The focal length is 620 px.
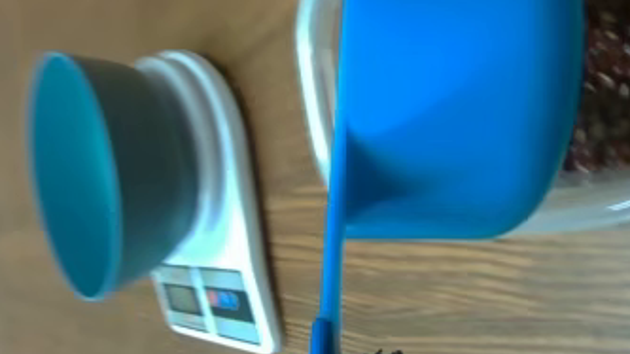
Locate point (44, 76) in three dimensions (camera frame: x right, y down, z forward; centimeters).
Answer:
(-19.1, -7.1, 44.1)

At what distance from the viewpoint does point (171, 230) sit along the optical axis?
1.300 feet

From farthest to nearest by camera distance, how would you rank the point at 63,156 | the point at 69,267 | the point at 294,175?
the point at 63,156
the point at 69,267
the point at 294,175

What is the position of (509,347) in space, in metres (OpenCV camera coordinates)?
(0.092, 0.080, 0.284)

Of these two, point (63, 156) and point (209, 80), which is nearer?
point (209, 80)

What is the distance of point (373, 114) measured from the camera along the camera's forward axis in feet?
0.364

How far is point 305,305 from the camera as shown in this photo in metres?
0.405

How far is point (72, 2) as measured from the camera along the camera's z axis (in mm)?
655

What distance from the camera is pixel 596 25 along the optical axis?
0.189 metres

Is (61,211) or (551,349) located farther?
(61,211)

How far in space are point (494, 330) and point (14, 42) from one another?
0.778 metres

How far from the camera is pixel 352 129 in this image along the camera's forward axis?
0.111 m

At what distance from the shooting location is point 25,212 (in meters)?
0.900

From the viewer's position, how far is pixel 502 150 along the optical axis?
0.373ft

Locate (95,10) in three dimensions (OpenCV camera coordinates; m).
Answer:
(-0.216, -0.164, 0.613)

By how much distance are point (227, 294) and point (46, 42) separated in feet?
1.503

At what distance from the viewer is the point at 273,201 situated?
0.417 m

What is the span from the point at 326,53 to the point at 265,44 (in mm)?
154

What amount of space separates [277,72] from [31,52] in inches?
20.40

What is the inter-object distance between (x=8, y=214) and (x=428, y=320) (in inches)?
33.53

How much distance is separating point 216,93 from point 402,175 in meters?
0.317

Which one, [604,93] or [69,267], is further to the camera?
[69,267]

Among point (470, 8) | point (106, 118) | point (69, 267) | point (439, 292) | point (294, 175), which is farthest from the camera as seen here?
point (69, 267)
